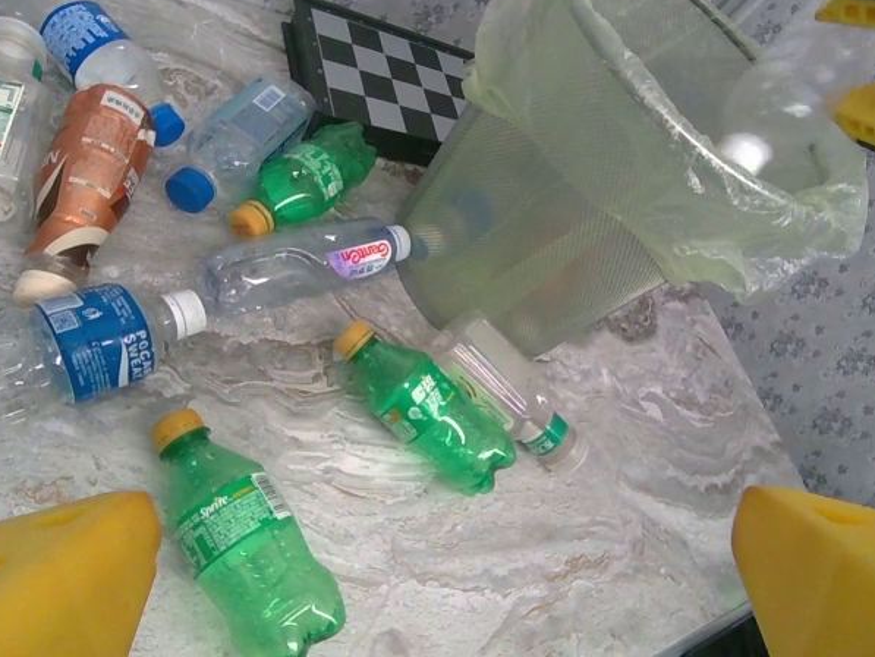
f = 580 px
Q1. For the green bottles at 252,555, what's the left/right correction for the gripper in inches? Roughly is fine.
A1. 4 inches left.

Q2. to reach the bin at 650,129 the gripper should move how much each direction in its frame
Report lengths in inches. Roughly is fine.
A2. 5 inches right / 1 inch up / 11 inches forward.

Q3. How far is it, along the gripper's heading, from the fingertips to the green bottles at 252,555 in inches? Roughly is fine.
A3. 6 inches.

